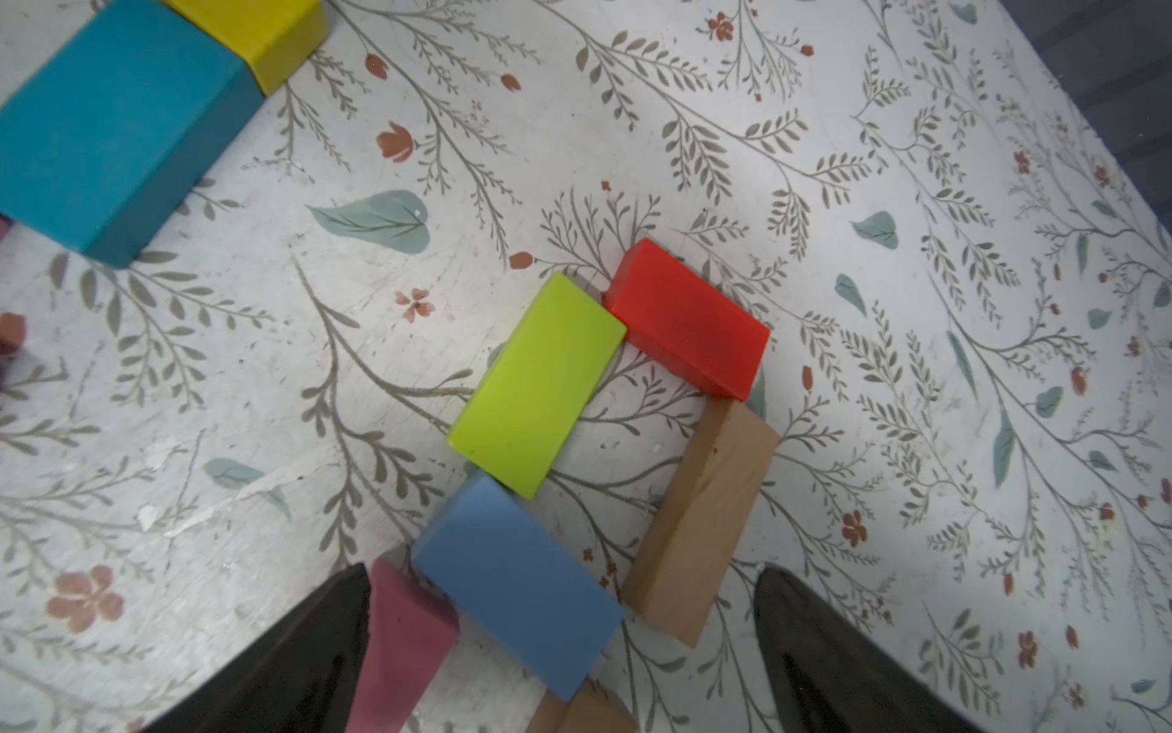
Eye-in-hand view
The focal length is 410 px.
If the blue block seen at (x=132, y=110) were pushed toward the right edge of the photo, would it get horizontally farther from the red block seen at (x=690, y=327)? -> no
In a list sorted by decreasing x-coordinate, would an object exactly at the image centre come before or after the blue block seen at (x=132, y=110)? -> before
